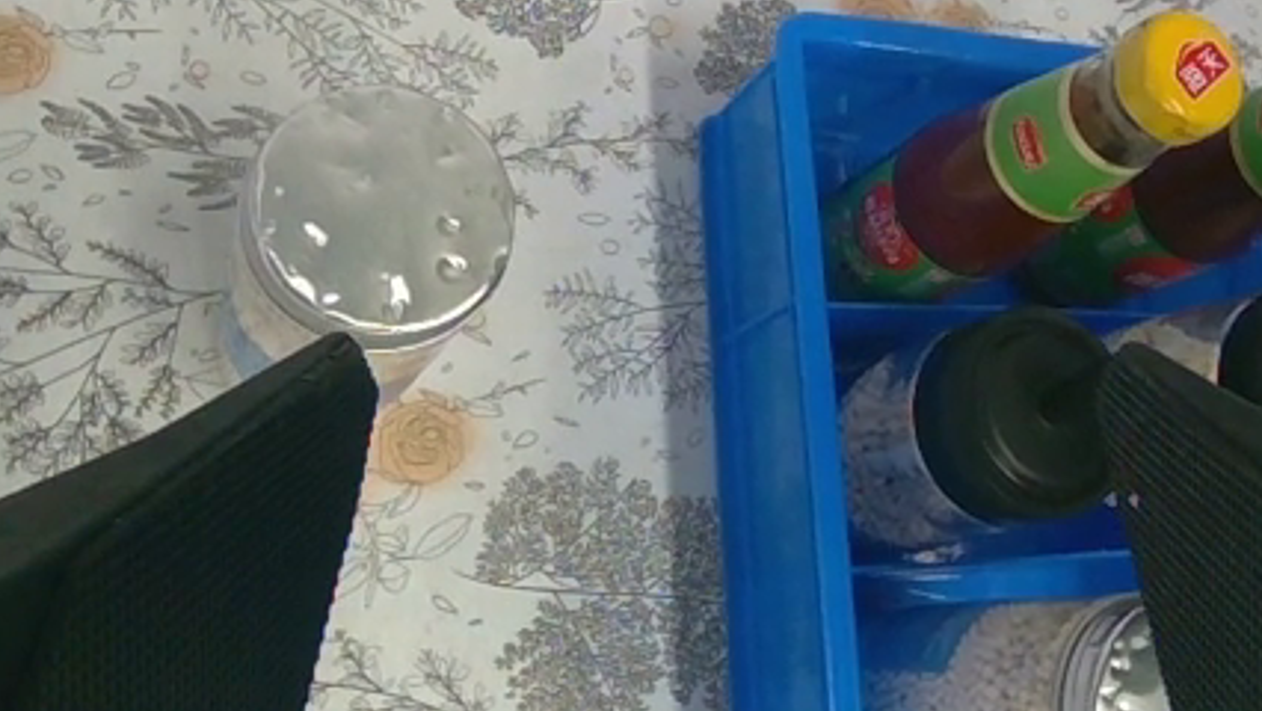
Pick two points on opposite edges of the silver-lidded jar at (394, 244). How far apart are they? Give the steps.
Real size: about 5.5 cm
Opposite edges: (239, 216), (504, 264)
Apparent size = sqrt((504 - 239)^2 + (264 - 216)^2) = 269 px
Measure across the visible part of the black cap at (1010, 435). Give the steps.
Real size: about 5.8 cm
Opposite edges: (1010, 312), (1010, 519)
Apparent size = 519 - 312 = 207 px
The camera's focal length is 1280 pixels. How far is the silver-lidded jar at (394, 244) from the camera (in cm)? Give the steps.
Distance = focal length * real size / apparent size = 1280 * 5.5 / 269 = 26.2 cm
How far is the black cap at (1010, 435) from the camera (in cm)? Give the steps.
Distance = focal length * real size / apparent size = 1280 * 5.8 / 207 = 35.9 cm
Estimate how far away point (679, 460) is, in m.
0.437
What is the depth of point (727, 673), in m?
0.420
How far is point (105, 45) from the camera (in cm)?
40.4
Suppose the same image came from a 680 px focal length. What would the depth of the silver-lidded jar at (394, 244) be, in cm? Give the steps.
Distance = focal length * real size / apparent size = 680 * 5.5 / 269 = 13.9 cm
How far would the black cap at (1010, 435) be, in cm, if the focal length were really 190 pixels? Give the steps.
Distance = focal length * real size / apparent size = 190 * 5.8 / 207 = 5.3 cm
